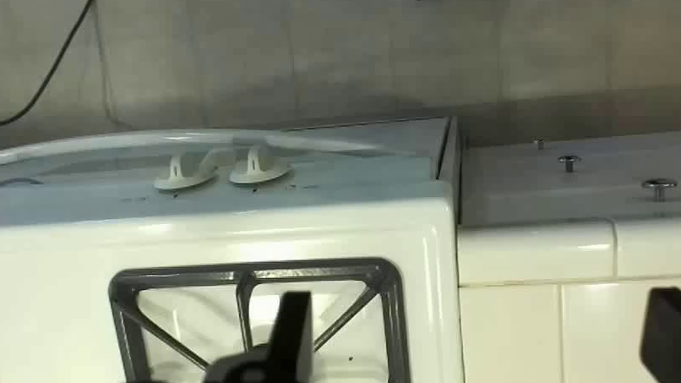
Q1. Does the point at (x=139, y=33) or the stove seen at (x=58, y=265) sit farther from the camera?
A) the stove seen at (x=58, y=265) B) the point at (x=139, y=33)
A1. B)

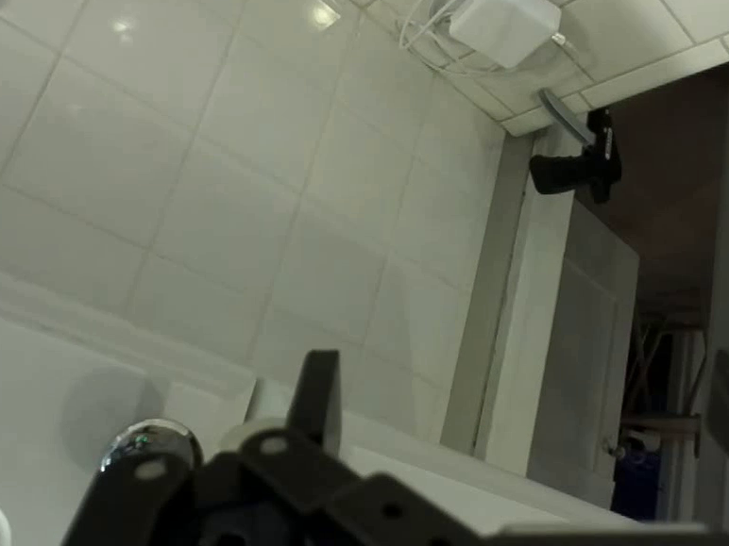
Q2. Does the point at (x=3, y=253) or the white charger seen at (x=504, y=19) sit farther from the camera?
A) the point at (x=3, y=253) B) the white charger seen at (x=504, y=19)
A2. B)

